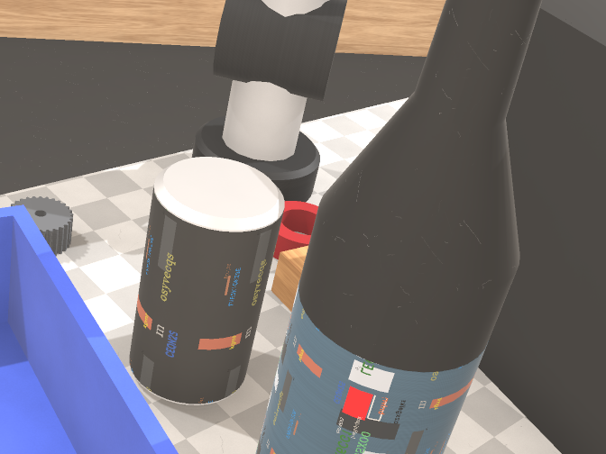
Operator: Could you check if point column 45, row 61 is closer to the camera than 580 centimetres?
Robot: Yes
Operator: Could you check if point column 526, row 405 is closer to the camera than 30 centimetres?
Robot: No
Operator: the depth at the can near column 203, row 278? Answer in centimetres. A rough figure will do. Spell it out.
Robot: Forty-six centimetres
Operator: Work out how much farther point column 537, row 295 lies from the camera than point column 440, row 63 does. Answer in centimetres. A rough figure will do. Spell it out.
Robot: Twenty-four centimetres
